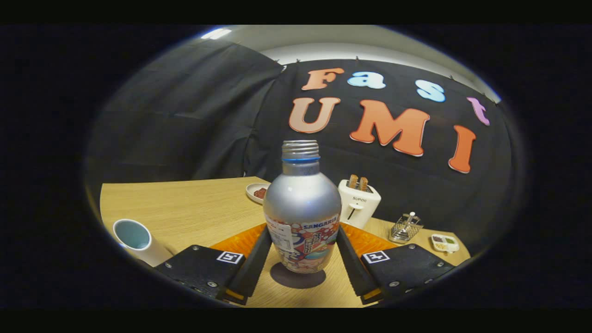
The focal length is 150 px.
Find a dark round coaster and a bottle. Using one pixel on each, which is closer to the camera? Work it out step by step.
Dark round coaster: pixel (294, 280), depth ≈ 18.0 cm
Bottle: pixel (303, 198), depth ≈ 10.0 cm
Depths: 10.0 < 18.0
Closer to the camera: bottle
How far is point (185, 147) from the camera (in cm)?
61.5
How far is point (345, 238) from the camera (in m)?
0.109
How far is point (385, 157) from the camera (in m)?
0.625
